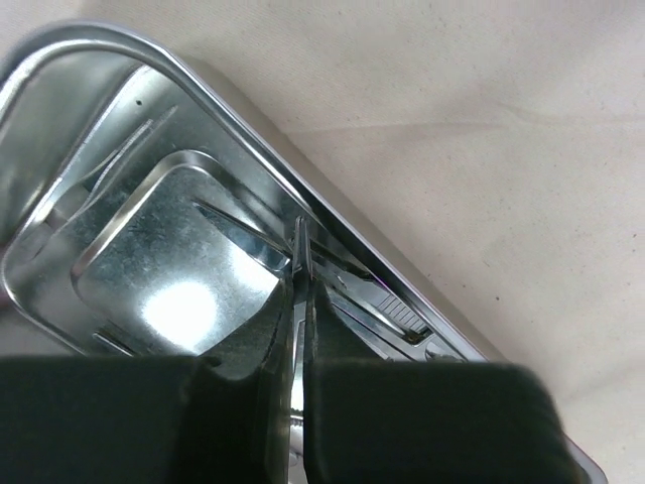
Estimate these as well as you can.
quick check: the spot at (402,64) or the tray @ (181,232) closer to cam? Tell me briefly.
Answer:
Looks like the spot at (402,64).
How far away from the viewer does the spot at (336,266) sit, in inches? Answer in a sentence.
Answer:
It's roughly 6.1 inches from the lens.
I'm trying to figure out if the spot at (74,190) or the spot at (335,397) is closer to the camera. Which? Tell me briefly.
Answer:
The spot at (335,397), it seems.
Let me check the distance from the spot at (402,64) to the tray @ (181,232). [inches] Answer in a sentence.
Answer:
My estimate is 4.0 inches.
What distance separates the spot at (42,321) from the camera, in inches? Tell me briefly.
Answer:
7.0 inches, roughly.
